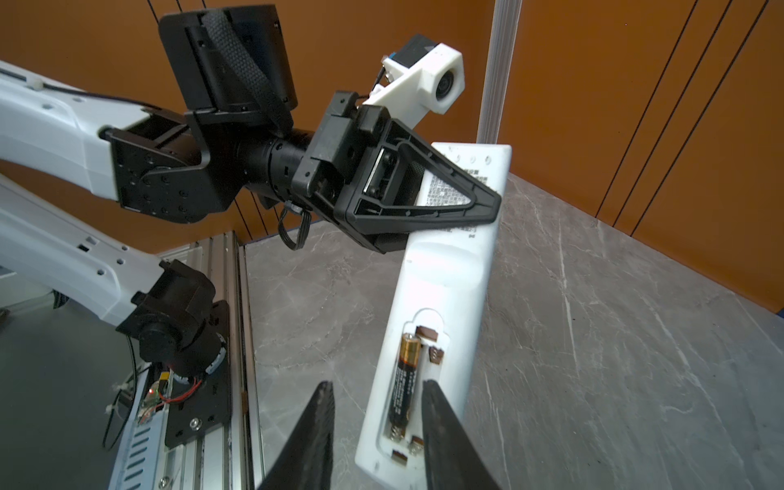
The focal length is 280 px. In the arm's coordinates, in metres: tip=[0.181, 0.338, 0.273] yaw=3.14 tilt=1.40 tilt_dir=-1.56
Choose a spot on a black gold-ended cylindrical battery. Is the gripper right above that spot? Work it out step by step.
Black gold-ended cylindrical battery: pixel (404, 385)
Spot straight below the gripper: (390, 461)
Gap right in the picture ≈ 0.009 m
Gap up in the picture ≈ 0.024 m
Picture right, in the arm's axes = (cos(yaw), sin(yaw)) = (cos(3.14), sin(3.14)) = (-1.000, 0.002)
Picture up, in the arm's axes = (-sin(yaw), cos(yaw)) = (-0.002, -1.000)
Move = gap right × picture right + gap up × picture up = 0.009 × (-1.000, 0.002) + 0.024 × (-0.002, -1.000) = (-0.009, -0.024) m
Goal = tip + move = (0.181, 0.338) + (-0.009, -0.024) = (0.172, 0.314) m
Distance to move = √((-0.009)² + (-0.024)²) = 0.026 m
Lined up (within 0.02 m)? 0.026 ≥ 0.02, so no
